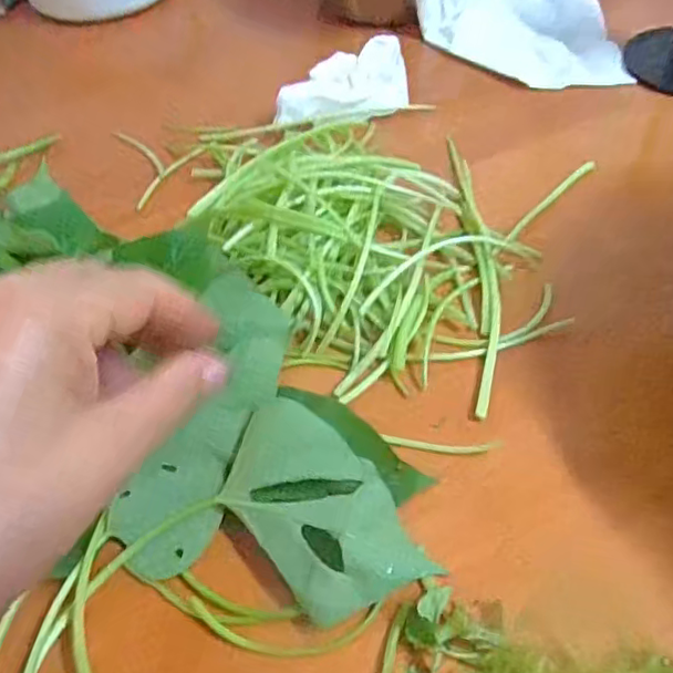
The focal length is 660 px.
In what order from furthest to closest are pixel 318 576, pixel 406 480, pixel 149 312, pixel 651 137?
pixel 651 137
pixel 406 480
pixel 318 576
pixel 149 312

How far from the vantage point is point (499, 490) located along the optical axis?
0.283 meters

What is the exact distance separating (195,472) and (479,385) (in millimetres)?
137

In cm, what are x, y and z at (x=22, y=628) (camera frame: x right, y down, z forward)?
(-11.8, 11.0, 25.0)

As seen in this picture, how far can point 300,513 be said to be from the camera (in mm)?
262

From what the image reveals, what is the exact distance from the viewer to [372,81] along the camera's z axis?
472mm

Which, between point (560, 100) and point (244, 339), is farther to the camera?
point (560, 100)

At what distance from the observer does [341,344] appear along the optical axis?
0.338 metres

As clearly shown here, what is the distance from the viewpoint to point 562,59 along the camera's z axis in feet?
1.668

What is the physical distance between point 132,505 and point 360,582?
0.100 metres

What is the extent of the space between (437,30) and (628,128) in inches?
7.07

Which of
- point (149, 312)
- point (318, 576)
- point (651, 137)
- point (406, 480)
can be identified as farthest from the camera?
point (651, 137)

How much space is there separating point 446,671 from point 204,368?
141mm

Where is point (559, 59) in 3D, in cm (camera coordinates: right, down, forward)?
(17.1, -21.2, 50.9)

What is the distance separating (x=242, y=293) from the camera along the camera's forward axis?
0.317m

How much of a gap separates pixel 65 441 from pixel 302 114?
334 millimetres

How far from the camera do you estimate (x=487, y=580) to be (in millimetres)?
263

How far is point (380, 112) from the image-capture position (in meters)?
0.469

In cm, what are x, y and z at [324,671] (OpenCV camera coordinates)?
(-0.4, 12.4, 24.5)

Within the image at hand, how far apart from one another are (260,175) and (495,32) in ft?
0.876

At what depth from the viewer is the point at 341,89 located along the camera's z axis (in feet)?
1.520

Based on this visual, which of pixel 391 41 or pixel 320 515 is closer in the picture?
pixel 320 515

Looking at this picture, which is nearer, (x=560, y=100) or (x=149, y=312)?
(x=149, y=312)
